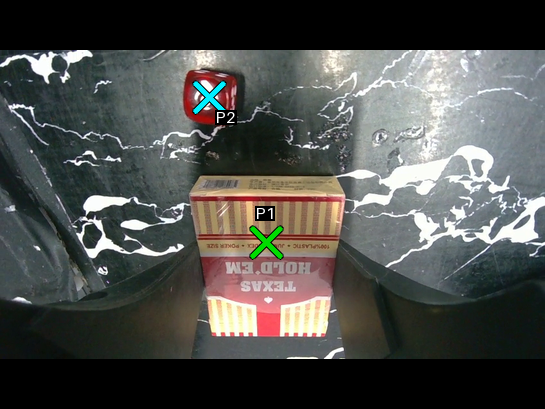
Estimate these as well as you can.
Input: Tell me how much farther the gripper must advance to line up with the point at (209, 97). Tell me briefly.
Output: The along-axis distance from the fingertips to the point at (209, 97) works out to 0.014 metres.
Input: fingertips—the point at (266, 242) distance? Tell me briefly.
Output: The Euclidean distance from the gripper fingertips to the point at (266, 242) is 0.024 metres.
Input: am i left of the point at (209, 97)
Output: no
